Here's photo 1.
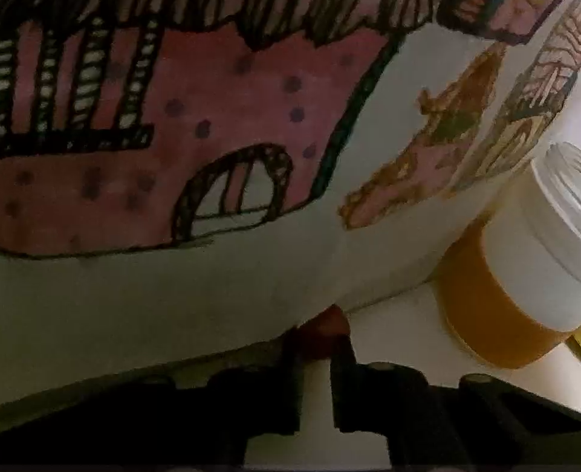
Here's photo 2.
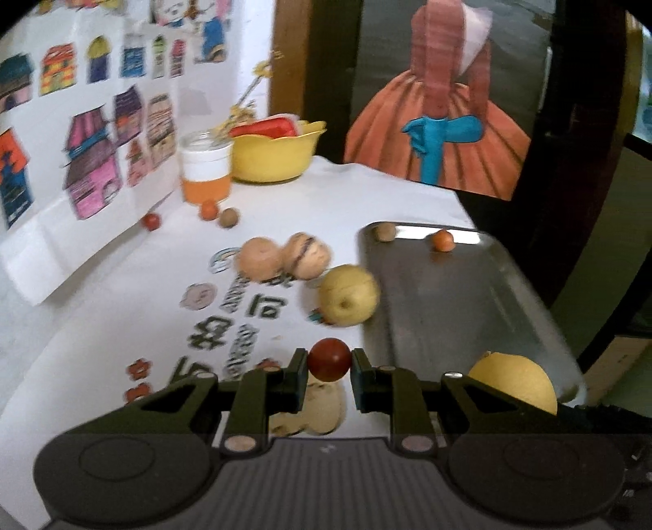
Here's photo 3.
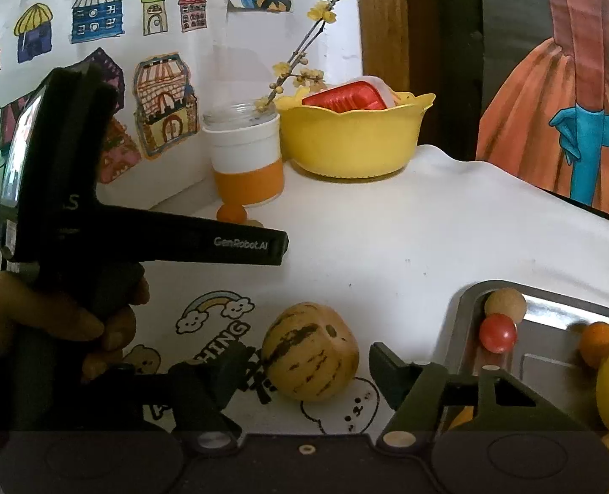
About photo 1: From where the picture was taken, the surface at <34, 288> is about 8 cm away.
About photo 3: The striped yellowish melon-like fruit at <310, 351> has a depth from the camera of 13 cm.
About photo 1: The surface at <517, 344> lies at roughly 20 cm from the camera.
